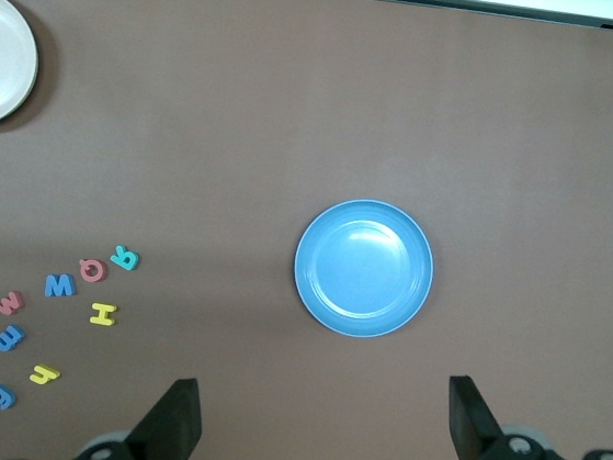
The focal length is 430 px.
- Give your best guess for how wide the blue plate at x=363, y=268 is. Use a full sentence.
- The blue plate at x=363, y=268 has a width of 198 millimetres.
